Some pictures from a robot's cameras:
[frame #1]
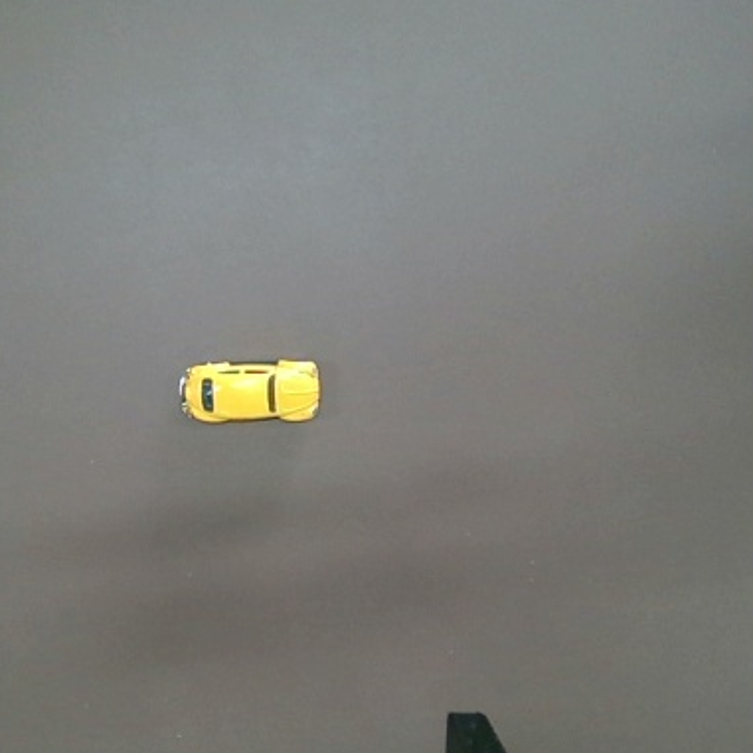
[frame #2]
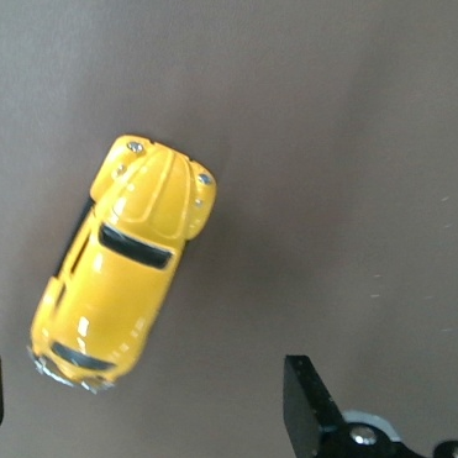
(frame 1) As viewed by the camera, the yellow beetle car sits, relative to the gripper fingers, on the left.
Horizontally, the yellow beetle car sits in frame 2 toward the left.
